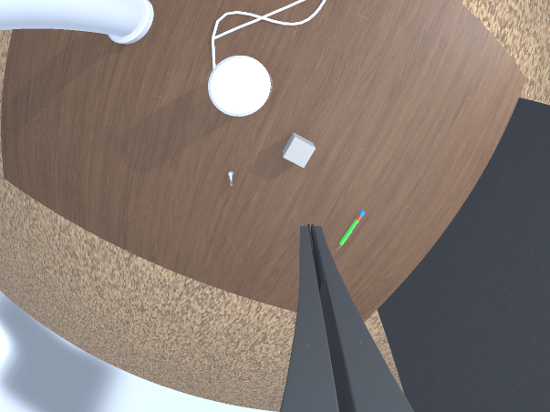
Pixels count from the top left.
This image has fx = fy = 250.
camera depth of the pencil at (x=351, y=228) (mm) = 467
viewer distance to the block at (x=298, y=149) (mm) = 368
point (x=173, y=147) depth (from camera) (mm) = 404
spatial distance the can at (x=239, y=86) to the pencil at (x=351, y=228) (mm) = 333
